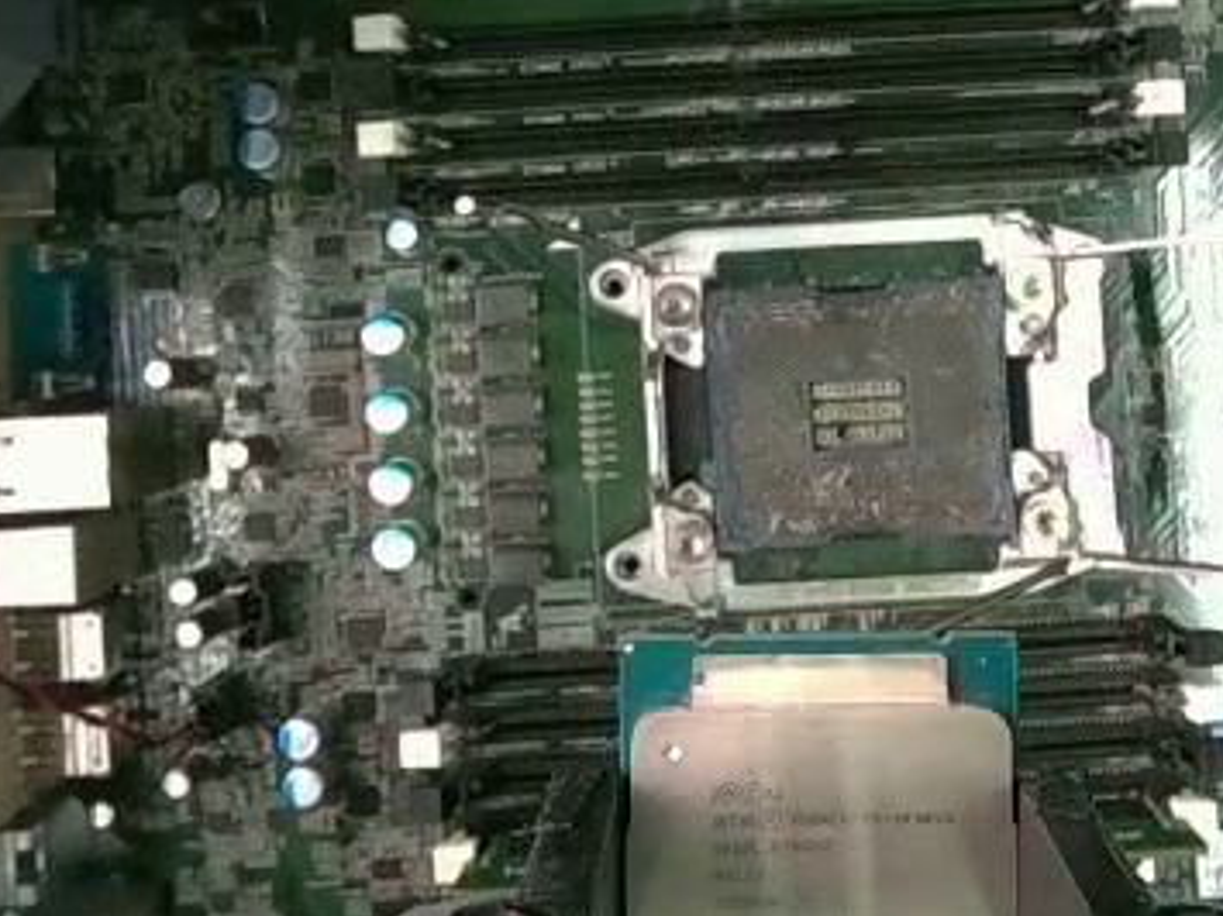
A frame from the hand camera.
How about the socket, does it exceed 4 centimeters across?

yes

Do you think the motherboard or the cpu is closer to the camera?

the cpu

